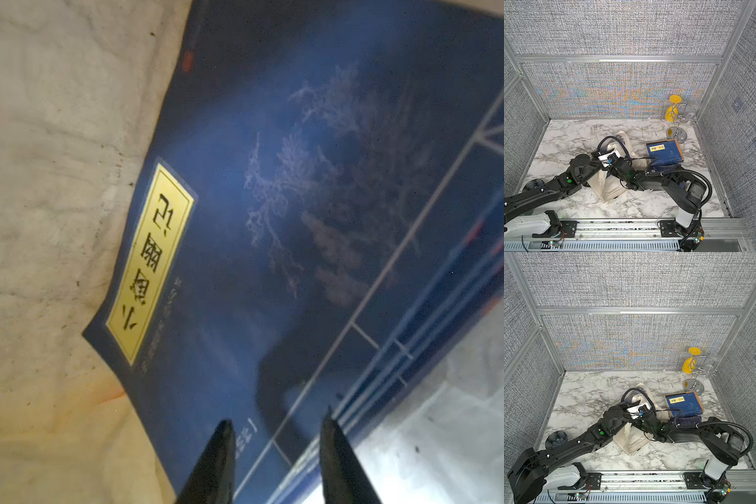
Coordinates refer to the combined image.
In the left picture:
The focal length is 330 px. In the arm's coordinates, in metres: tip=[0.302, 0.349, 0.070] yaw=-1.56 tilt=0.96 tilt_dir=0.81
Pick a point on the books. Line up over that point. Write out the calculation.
Books: pixel (277, 198)
Going straight down, the gripper lands at: (300, 437)
Offset right in the image ≈ 0.000 m
Offset up in the image ≈ 0.068 m
Image right, in the arm's axes = (cos(yaw), sin(yaw)) = (cos(-1.56), sin(-1.56)) = (0.011, -1.000)
Image up, in the arm's axes = (-sin(yaw), cos(yaw)) = (1.000, 0.011)
Move = offset right × image right + offset up × image up = 0.000 × (0.011, -1.000) + 0.068 × (1.000, 0.011) = (0.068, 0.001) m
New position = tip + move = (0.302, 0.349) + (0.068, 0.001) = (0.370, 0.350) m
Length of the move = √(0.068² + 0.001²) = 0.068 m
Already lined up (within 0.02 m)? 0.068 ≥ 0.02, so no
